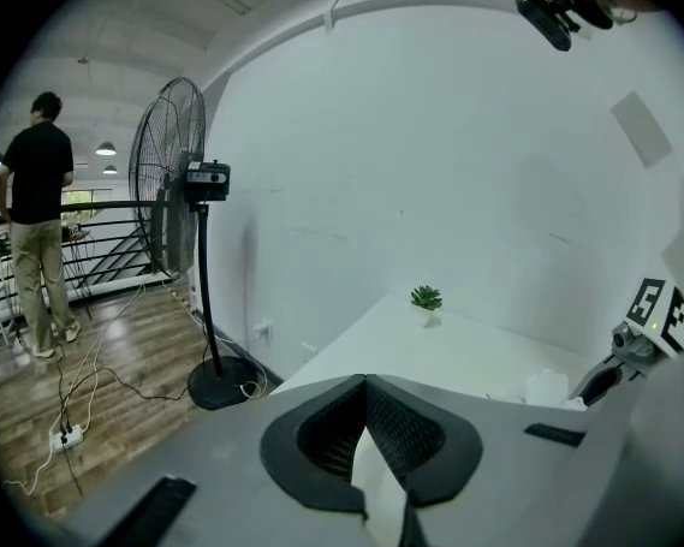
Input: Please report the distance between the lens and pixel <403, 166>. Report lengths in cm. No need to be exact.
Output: 48 cm
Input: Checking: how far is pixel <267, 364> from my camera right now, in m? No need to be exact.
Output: 0.91 m
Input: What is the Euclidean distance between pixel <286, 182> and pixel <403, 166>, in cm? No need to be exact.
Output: 46 cm
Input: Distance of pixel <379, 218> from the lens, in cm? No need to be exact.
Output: 54 cm
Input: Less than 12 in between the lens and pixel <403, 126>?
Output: no
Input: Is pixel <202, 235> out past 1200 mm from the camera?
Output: no
